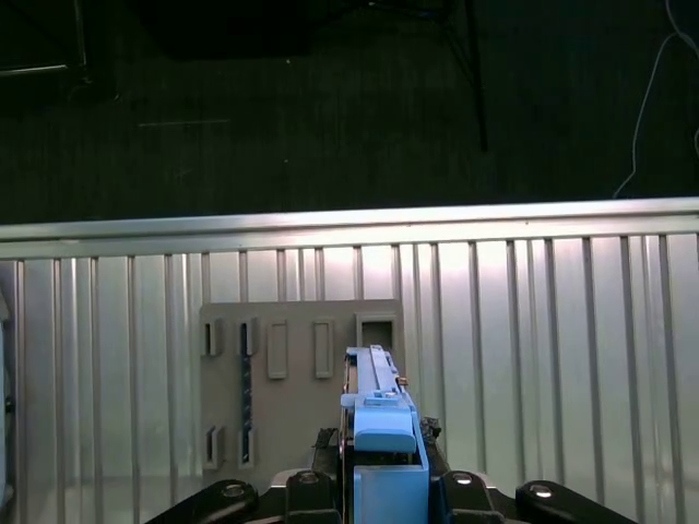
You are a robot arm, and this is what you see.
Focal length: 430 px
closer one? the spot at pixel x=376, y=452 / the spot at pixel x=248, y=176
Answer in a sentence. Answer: Looking at the spot at pixel x=376, y=452 and the spot at pixel x=248, y=176, the camera sits closer to the spot at pixel x=376, y=452.
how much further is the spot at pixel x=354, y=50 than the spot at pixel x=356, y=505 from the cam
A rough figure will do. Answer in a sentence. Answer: From the camera, the spot at pixel x=354, y=50 is more distant than the spot at pixel x=356, y=505 by 1.15 meters.
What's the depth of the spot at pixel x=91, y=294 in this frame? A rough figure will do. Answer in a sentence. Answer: Looking through the camera, the spot at pixel x=91, y=294 is about 0.45 meters away.
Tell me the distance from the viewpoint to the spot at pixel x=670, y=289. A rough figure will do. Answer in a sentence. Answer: Measured from the camera, the spot at pixel x=670, y=289 is 0.44 meters away.
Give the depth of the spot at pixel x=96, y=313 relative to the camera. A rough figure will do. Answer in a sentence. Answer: The spot at pixel x=96, y=313 appears at a camera distance of 0.45 meters.
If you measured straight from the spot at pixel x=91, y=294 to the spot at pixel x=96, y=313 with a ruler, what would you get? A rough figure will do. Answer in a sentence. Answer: The Euclidean distance from the spot at pixel x=91, y=294 to the spot at pixel x=96, y=313 measures 0.02 meters.
